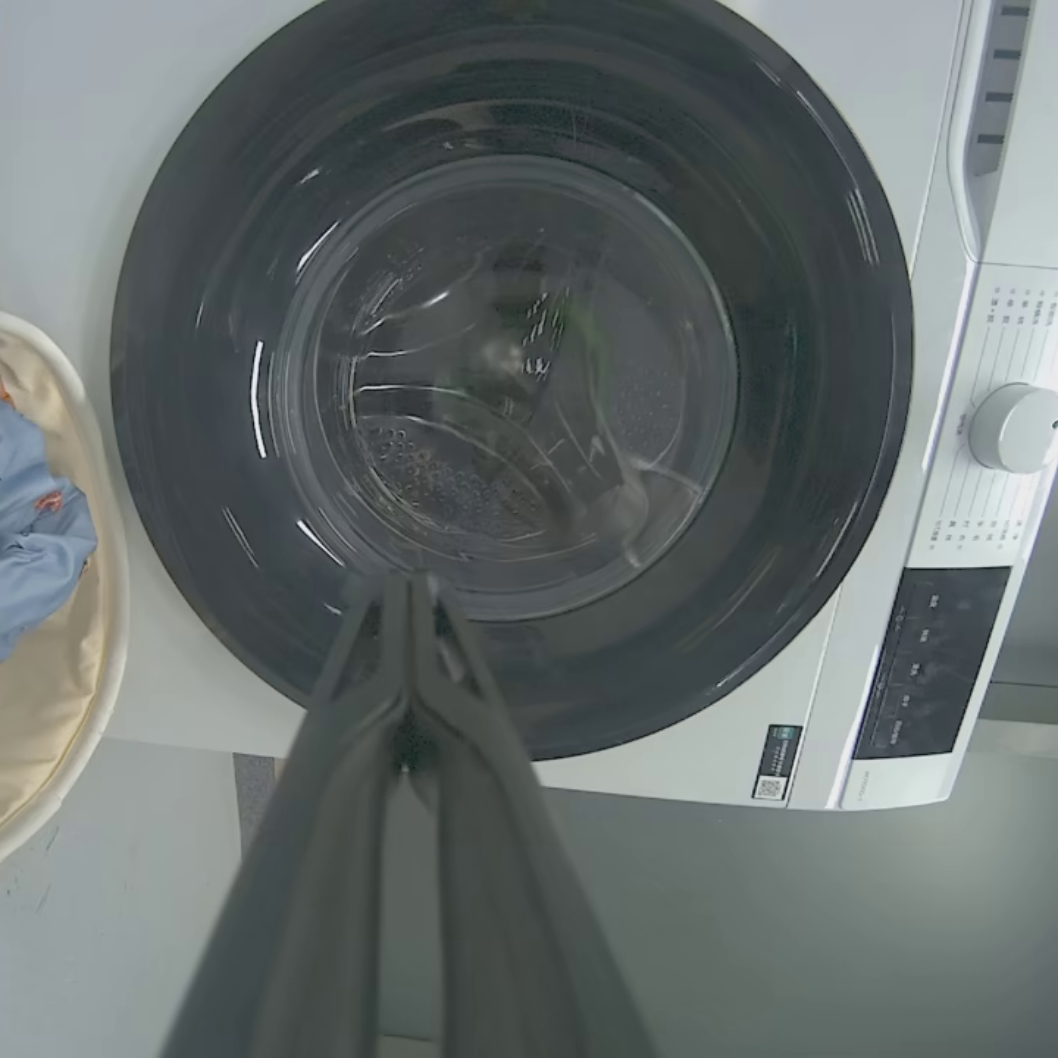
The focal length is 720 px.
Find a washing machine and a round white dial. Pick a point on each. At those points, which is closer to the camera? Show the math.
Washing machine: at (565, 303), depth: about 49.4 cm
Round white dial: at (1014, 431), depth: about 43.8 cm
Compare the depths: 43.8 < 49.4
Answer: round white dial
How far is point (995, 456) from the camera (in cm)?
44.7
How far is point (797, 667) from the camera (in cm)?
52.4
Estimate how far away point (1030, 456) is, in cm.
44.4
